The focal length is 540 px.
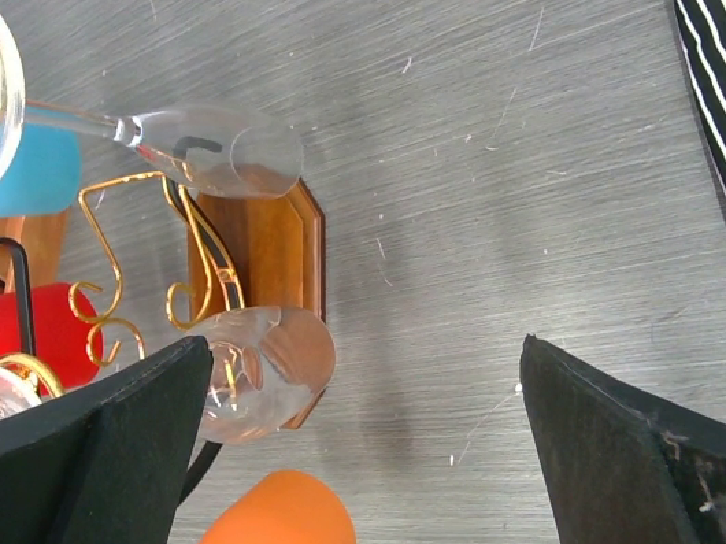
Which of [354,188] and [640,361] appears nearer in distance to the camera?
[640,361]

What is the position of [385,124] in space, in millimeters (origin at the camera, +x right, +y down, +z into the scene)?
(17, -112, 408)

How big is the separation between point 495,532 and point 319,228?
0.269 meters

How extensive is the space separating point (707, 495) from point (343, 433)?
15.78 inches

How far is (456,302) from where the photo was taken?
396 mm

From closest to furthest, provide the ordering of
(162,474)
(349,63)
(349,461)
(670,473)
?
(670,473), (162,474), (349,63), (349,461)

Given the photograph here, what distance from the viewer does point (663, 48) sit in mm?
326

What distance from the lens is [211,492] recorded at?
51.7cm

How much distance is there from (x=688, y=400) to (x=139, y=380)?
0.346 meters

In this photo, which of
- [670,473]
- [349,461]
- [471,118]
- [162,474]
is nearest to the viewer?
[670,473]

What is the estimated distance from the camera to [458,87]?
382 mm

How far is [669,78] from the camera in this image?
0.326 metres

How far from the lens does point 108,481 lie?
93mm

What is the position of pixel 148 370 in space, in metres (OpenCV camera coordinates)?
(-0.045, 0.021, 0.113)

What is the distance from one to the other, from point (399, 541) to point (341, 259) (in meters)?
0.235

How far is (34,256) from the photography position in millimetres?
556

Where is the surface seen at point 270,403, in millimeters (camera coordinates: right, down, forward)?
(-49, 70, 286)

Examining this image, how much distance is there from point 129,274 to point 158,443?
465 millimetres

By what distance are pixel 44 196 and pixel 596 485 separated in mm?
403

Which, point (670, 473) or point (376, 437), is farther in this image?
point (376, 437)

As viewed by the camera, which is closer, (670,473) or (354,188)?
(670,473)

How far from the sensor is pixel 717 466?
64 millimetres

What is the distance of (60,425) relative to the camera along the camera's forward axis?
0.272ft
